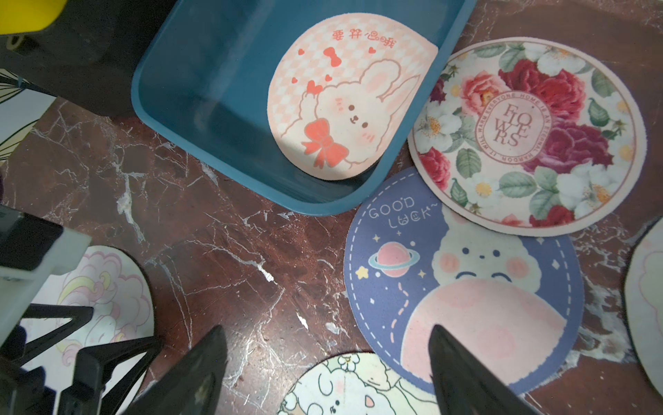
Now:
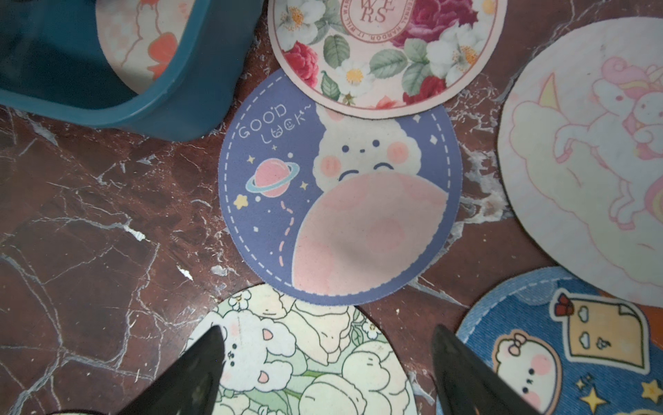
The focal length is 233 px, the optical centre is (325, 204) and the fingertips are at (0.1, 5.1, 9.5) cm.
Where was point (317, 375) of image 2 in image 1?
out of view
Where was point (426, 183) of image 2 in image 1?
[544, 304]
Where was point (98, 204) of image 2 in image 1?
[240, 241]
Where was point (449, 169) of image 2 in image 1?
[569, 297]
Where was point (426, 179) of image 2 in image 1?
[545, 300]
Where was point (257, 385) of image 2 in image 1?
out of view
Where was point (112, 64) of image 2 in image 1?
[274, 134]
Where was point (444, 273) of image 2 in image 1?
[554, 398]
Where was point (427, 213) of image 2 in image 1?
[542, 334]
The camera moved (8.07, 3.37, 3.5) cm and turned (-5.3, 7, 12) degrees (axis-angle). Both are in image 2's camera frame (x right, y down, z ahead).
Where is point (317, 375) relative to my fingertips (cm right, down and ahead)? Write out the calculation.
Same point in image 1: out of view, so can't triangulate
Depth by eye ≈ 16.1 cm
Right of the camera ≈ -0.6 cm
Down from the camera ≈ 11.0 cm
From the fingertips = (right, down, depth) − fingertips = (-0.6, 11.0, 16.1) − (0.1, 5.1, 9.5) = (-0.7, 5.9, 6.6) cm
Is that point where the fingertips would close? no
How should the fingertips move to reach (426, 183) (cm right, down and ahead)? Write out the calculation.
Same point in image 1: (544, 304)
Lens distortion: small
Without the rotation = (544, 304) rotated by (5.3, -7, -12) degrees = (503, 233)
Shift in x = 503 − 426 = 77 px
Pixels from centre = 503 − 325 = 178 px
Depth = (focal length × move right − pixels from centre × move ahead) / shift = (233 × 8.07 − 178 × 3.5) / 77 = (1880.31 − 623) / 77 = 1257.31 / 77 = 16.3 cm
Right of the camera = (x − centre x) × depth / focal length = (426 − 325) × 16.3 / 233 = 7.1 cm
Down from the camera = (y − centre y) × depth / focal length = (183 − 204) × 16.3 / 233 = -1.5 cm
From the fingertips = (right, down, depth) − fingertips = (7.1, -1.5, 16.3) − (0.1, 5.1, 9.5) = (7.0, -6.6, 6.8) cm
Is that point where the fingertips would close? no
